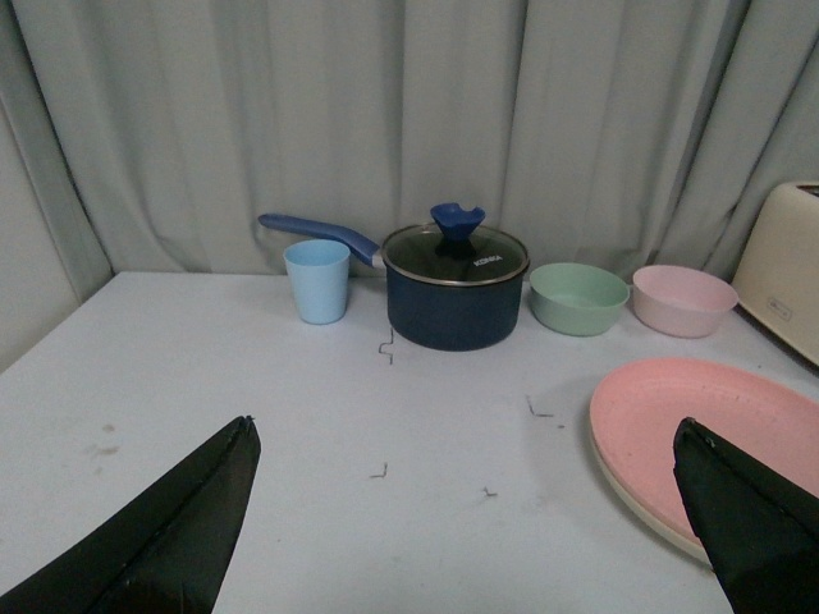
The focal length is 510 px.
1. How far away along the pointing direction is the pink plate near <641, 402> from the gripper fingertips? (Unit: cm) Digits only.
30
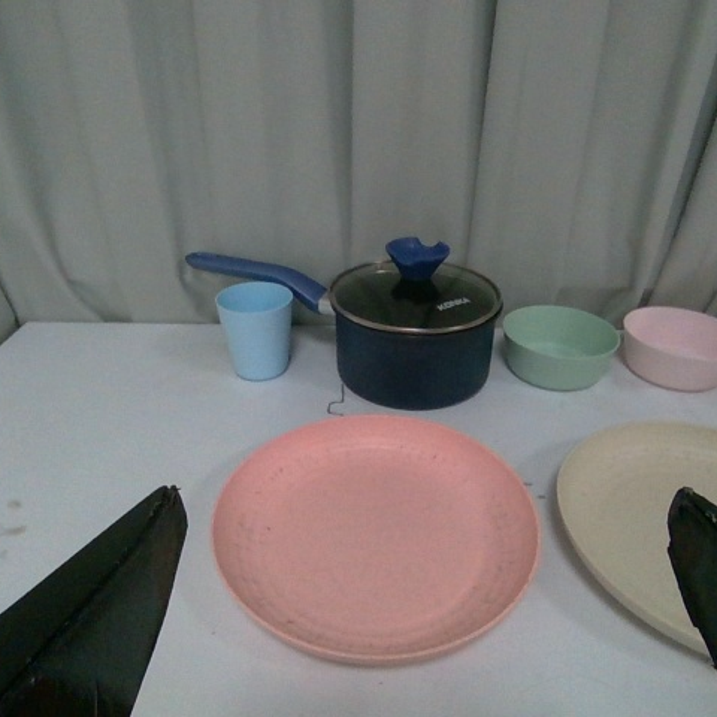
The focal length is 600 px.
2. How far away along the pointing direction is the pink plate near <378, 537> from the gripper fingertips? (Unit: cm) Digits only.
24
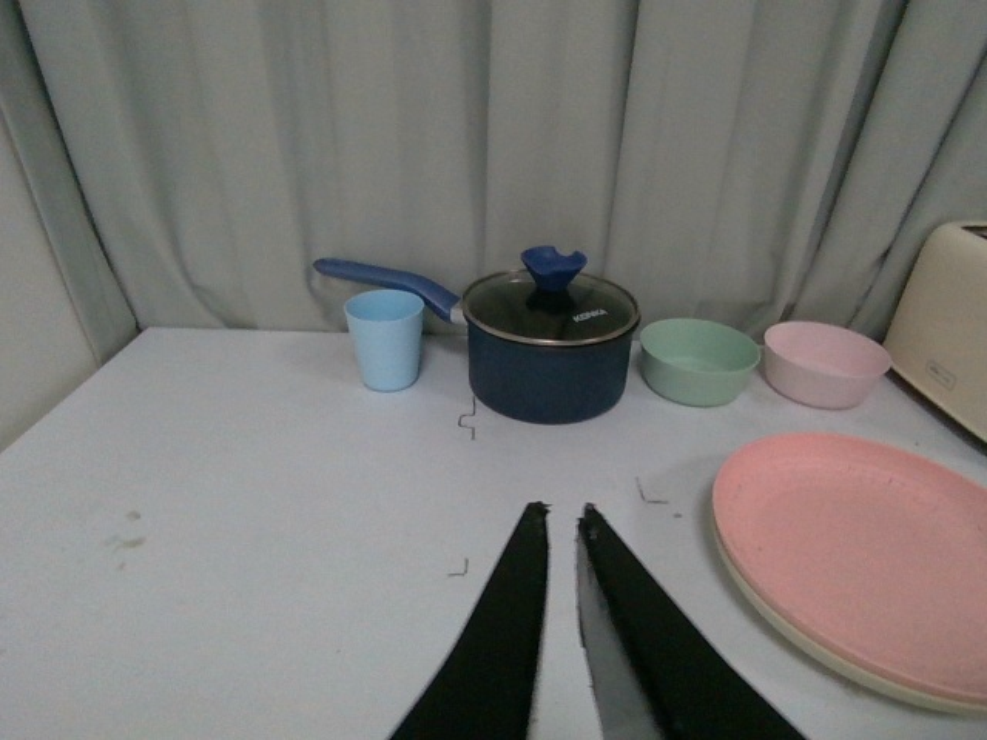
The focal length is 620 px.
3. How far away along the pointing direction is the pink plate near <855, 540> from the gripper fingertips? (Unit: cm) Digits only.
24
